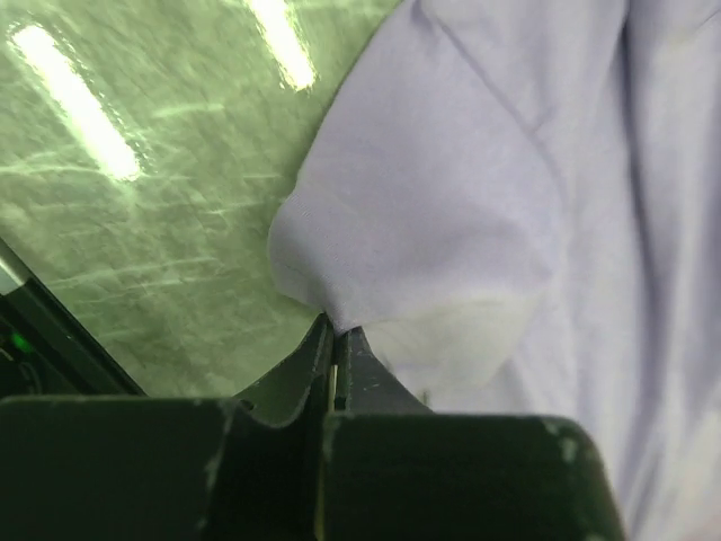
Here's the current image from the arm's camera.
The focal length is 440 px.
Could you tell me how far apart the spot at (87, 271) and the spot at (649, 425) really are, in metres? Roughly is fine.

0.38 m

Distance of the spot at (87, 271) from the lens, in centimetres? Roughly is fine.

19 cm

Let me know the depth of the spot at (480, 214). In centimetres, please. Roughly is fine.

22 cm

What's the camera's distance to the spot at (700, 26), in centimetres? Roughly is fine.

23 cm

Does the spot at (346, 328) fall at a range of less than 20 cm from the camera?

yep

